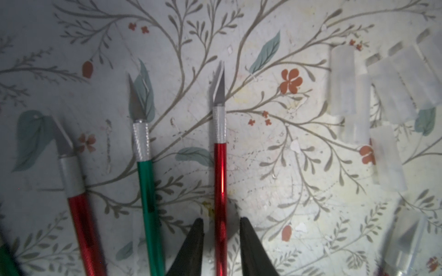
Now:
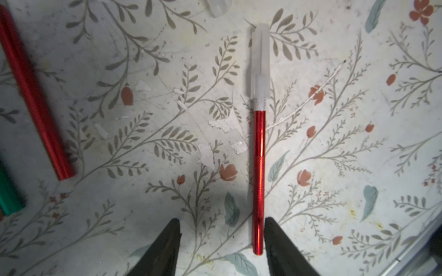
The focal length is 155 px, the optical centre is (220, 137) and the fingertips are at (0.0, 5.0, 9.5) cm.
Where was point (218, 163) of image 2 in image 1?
out of view
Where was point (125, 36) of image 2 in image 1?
[303, 183]
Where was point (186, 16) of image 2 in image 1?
[354, 178]
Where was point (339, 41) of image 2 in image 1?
out of view
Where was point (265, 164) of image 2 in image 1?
out of view
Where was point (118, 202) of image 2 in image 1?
out of view
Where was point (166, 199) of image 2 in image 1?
out of view
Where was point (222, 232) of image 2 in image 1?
out of view
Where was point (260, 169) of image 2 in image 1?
out of view
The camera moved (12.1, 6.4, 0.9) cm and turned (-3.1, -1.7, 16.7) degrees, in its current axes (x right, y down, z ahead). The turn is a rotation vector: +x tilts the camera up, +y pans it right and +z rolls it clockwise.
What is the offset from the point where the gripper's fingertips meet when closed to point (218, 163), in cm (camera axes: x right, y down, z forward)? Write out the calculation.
In image 1: out of view, so can't triangulate
Depth by eye ≈ 10.7 cm
Right of the camera = (x - centre x) · depth / focal length = (218 - 220) · 10.7 / 155 = -0.1 cm
Down from the camera = (y - centre y) · depth / focal length = (163 - 137) · 10.7 / 155 = 1.8 cm
From the fingertips = (right, down, depth) - fingertips = (-0.1, 1.8, 10.7) - (0.0, 5.0, 9.5) = (-0.1, -3.2, 1.2) cm
Would closing now pinch that exact spot? no
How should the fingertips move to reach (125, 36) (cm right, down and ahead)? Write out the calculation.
In image 1: (303, 183)
Lens distortion: small
With the camera's turn undone = (303, 183) rotated by (3.1, 1.7, -16.7) degrees = (317, 148)
Shift in x = 317 - 125 = 192 px
Pixels from centre = 317 - 220 = 97 px
Depth = (focal length · move right - pixels from centre · move ahead) / shift = (155 · 12.1 - 97 · 0.9) / 192 = (1875.5 - 87.3) / 192 = 1788.2 / 192 = 9.3 cm
Right of the camera ≈ -5.7 cm
Down from the camera ≈ -5.7 cm
From the fingertips = (right, down, depth) - fingertips = (-5.7, -5.7, 9.3) - (0.0, 5.0, 9.5) = (-5.7, -10.7, -0.2) cm
Would closing now pinch that exact spot? no
